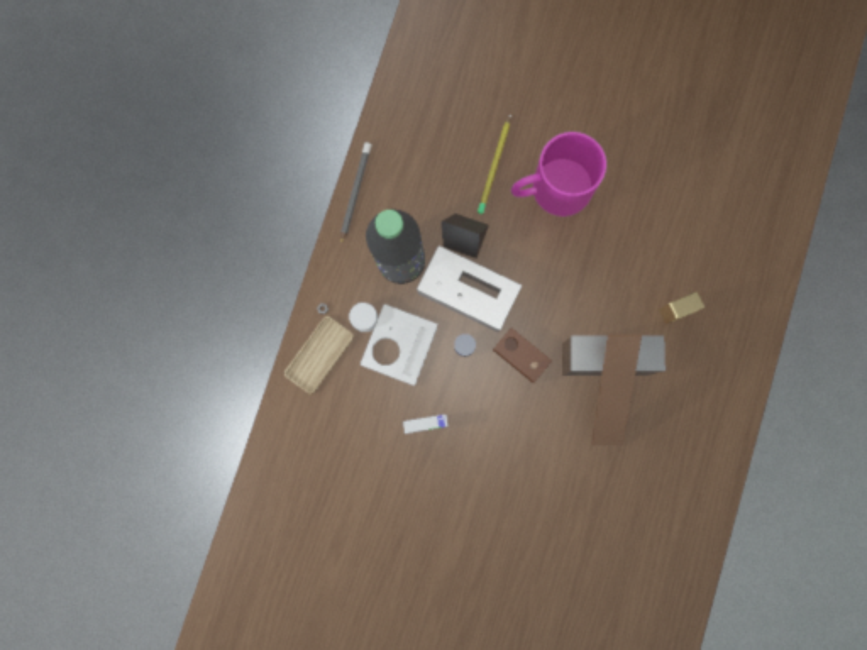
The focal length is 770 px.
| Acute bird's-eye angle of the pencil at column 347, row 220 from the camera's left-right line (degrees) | 76 |
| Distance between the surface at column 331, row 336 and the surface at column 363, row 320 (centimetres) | 5.8 |
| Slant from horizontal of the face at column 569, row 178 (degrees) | 0 |
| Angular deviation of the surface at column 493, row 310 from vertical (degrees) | 90 |
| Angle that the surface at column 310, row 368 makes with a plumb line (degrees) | 90 |
